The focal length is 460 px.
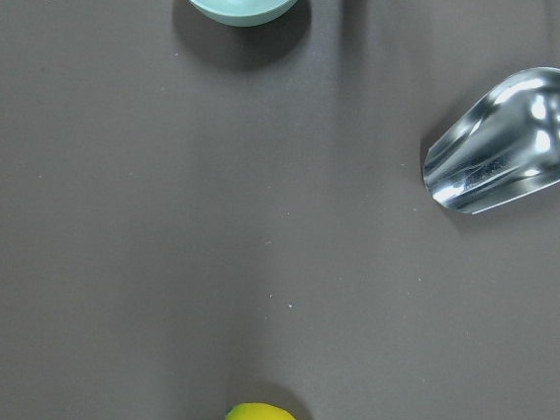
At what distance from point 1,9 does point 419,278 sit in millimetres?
481

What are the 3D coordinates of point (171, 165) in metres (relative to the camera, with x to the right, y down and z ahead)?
(-0.102, -0.042, 0.428)

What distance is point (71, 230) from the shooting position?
423mm

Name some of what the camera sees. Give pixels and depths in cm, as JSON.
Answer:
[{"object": "metal scoop", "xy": [506, 143], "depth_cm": 39.8}]

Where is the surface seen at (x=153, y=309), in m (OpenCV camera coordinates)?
(-0.114, 0.090, 0.414)

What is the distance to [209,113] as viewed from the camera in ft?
1.420

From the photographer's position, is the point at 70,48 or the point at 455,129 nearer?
the point at 455,129

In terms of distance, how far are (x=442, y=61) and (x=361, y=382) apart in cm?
30.6

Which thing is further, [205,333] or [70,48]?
[70,48]

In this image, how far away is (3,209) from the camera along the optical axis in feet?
1.398

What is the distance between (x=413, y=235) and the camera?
1.368 feet

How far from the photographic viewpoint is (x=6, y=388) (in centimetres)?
40.9

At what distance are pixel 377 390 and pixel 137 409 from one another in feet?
0.697

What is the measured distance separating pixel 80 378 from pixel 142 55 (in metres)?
0.306

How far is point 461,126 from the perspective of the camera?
402 millimetres

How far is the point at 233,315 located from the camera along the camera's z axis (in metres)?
0.412

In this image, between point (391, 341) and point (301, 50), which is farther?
point (301, 50)

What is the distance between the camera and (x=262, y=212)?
0.422m
